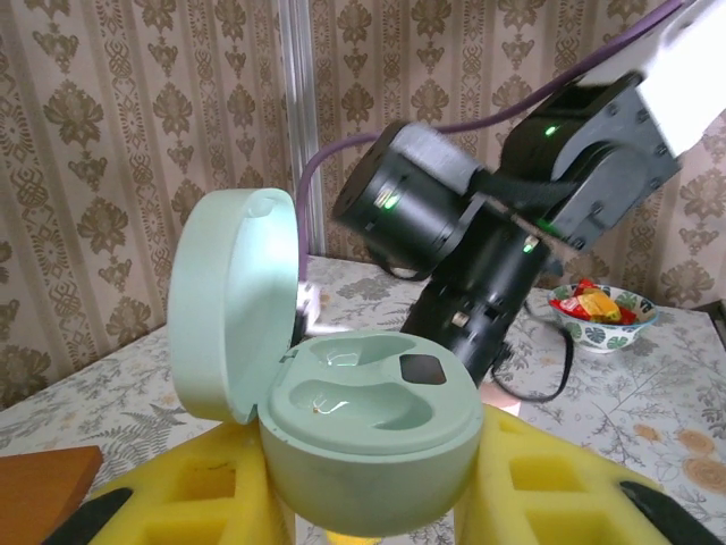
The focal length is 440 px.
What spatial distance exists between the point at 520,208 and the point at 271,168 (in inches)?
26.84

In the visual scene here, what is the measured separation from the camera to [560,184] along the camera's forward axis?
0.219 meters

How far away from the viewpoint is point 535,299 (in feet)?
2.253

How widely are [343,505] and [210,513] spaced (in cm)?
1.9

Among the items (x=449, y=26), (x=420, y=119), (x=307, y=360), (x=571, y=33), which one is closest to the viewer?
(x=307, y=360)

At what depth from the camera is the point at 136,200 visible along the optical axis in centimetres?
59.8

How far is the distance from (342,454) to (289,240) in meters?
0.052

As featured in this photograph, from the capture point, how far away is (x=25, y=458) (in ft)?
1.242

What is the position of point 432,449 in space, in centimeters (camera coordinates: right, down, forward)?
(0.9, 2.5, 6.3)

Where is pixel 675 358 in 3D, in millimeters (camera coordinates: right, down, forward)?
(368, 101, 522)

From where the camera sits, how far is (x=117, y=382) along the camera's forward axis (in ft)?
1.684

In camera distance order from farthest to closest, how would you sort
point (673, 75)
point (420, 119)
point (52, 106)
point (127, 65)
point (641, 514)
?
point (420, 119) → point (127, 65) → point (52, 106) → point (673, 75) → point (641, 514)

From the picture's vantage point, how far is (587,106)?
0.230m

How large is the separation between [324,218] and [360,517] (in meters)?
0.893

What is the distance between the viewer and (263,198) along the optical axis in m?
0.081

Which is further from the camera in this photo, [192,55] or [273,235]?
[192,55]

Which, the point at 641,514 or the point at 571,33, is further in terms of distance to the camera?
the point at 571,33

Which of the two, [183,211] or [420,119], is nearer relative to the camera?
[183,211]

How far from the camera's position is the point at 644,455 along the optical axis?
0.383 metres

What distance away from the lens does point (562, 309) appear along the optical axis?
535 mm

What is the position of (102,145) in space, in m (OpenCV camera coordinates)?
(-0.331, -0.159, 0.548)

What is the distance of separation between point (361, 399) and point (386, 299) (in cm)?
62.9

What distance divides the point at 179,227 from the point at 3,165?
0.774 feet
